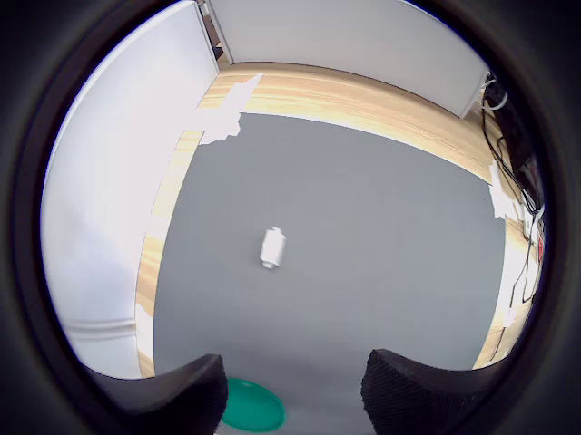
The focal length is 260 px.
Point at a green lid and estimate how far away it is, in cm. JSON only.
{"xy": [255, 411], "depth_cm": 17.4}
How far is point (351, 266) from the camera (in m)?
0.21
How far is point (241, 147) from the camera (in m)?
0.24
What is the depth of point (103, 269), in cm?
15.9
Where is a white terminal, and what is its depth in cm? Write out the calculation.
Location: (273, 244)
Edge pixels: (267, 268), (277, 228)
Span in pixels = sqrt((277 - 267)^2 + (268 - 228)^2) = 41 px
Actual span ≈ 3.2 cm
Distance = focal length * actual span / span in pixels = 260 * 3.2 / 41 = 20.3 cm
